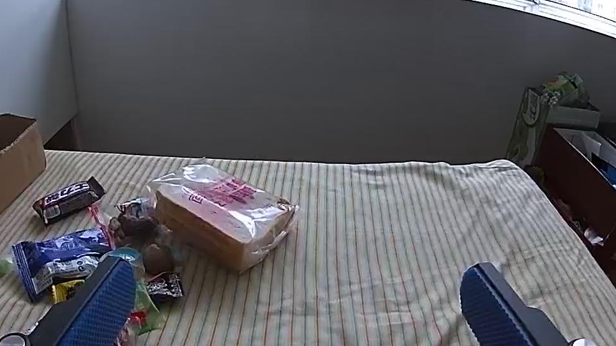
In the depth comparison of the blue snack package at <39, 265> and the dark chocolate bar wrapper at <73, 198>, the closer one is the blue snack package.
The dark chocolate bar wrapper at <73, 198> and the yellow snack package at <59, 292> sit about 0.118 m from each other.
